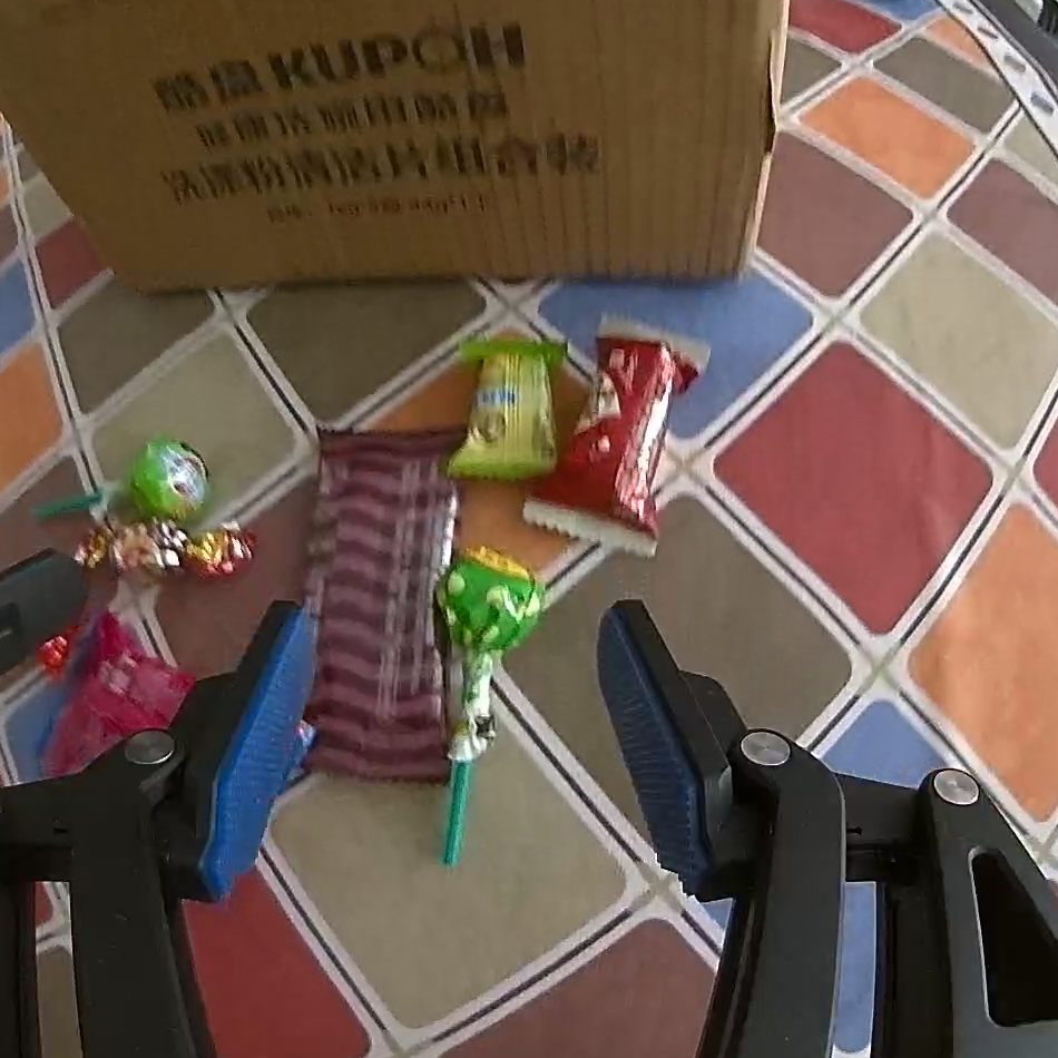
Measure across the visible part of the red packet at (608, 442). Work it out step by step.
Actual size ≈ 5.5 cm
Edge pixels: (585, 537), (635, 338)
Size in the image = √((635 - 585)² + (537 - 338)²) = 205 px
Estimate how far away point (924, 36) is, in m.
0.267
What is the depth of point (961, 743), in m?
0.125
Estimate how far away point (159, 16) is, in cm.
13.9
